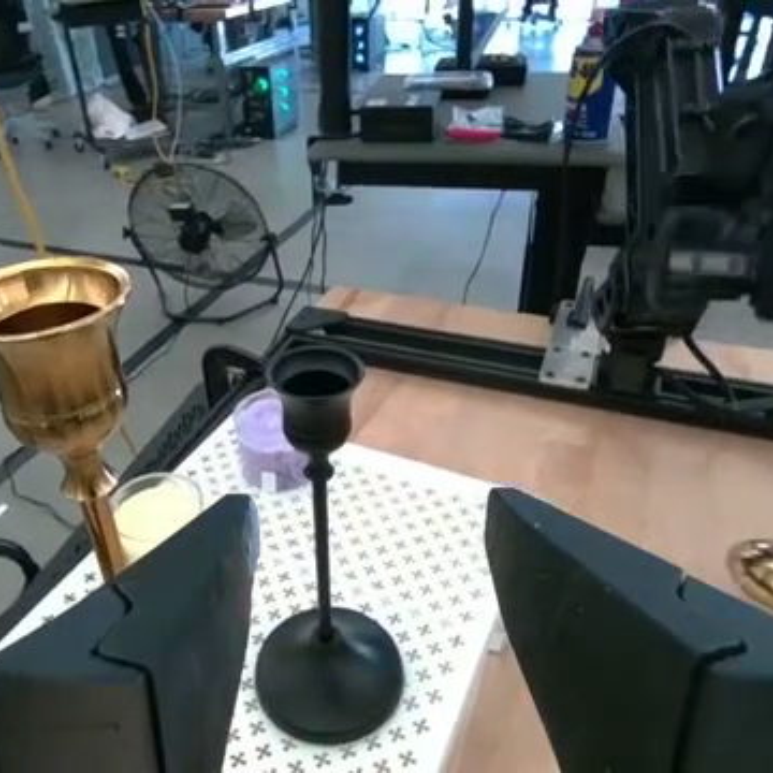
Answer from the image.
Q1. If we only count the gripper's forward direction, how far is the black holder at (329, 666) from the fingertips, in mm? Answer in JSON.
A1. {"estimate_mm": 150}

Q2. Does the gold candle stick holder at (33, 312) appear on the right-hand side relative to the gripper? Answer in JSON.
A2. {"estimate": false}

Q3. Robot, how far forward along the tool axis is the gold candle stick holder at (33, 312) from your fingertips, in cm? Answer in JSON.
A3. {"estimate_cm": 2.6}

